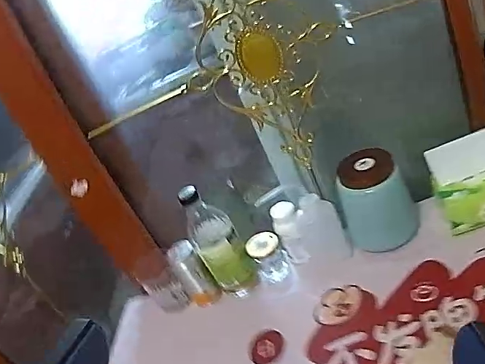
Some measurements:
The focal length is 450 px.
Operator: Which way across the photo must the teal canister be dragged so that it reaches the green tissue box at pixel (478, 190)? Answer right or left.
Robot: right
Operator: Is the width of the teal canister shorter than 18 cm?
Robot: Yes.
